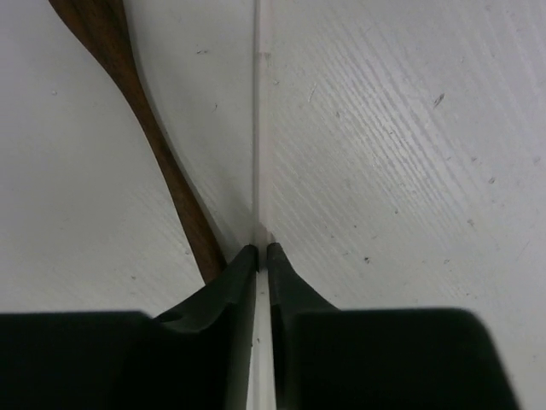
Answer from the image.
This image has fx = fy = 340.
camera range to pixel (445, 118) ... 132 millimetres
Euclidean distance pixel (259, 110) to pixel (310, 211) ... 47 millimetres
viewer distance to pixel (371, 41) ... 122 millimetres
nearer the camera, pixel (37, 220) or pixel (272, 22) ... Pixel (272, 22)
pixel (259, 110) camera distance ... 129 millimetres
